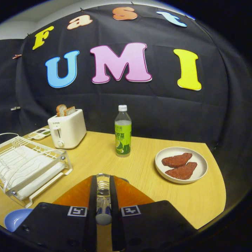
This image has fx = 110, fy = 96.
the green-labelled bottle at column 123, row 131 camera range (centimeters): 38.2
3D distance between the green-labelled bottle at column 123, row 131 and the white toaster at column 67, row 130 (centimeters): 23.5
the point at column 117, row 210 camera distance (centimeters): 6.4
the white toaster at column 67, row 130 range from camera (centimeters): 42.4
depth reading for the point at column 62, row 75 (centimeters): 61.5
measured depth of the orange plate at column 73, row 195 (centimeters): 7.8
